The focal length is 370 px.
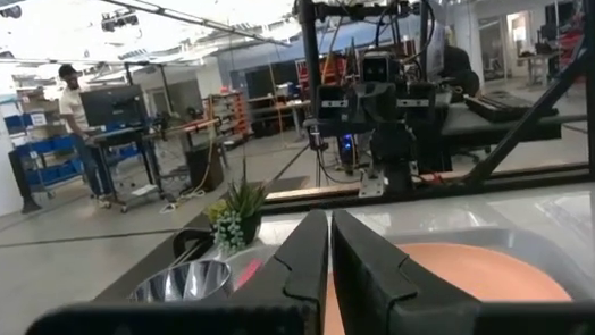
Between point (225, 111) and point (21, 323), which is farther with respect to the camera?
point (225, 111)

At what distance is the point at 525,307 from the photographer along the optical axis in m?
0.036

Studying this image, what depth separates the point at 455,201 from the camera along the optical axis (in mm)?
819

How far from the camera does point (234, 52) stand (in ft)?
19.038

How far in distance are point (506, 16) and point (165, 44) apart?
5053mm

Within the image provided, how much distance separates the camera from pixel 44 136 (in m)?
5.594

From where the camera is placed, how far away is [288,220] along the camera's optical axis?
86.3 cm

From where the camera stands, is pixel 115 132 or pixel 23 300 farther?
pixel 115 132

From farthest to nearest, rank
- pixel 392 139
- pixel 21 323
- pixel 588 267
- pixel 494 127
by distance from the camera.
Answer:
pixel 21 323 → pixel 494 127 → pixel 392 139 → pixel 588 267

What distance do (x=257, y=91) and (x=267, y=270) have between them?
5999 millimetres

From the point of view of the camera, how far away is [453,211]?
0.765 meters

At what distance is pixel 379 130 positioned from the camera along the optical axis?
759 millimetres

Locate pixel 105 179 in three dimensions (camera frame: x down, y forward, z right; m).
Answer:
(0.182, 5.402, -2.852)

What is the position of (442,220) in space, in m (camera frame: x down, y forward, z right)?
(0.105, 0.730, 0.286)

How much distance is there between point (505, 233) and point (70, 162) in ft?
21.739

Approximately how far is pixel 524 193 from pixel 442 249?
0.395 metres

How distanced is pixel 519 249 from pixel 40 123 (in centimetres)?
666.5

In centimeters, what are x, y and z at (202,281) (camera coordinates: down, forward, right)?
(11.3, 36.7, -9.5)

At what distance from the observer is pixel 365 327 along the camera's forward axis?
0.071 meters

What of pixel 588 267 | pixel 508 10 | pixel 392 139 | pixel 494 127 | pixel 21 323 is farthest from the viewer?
pixel 508 10

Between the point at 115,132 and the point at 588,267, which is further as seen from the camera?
the point at 115,132

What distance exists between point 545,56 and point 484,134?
14.855 feet

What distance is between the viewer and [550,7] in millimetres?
4949
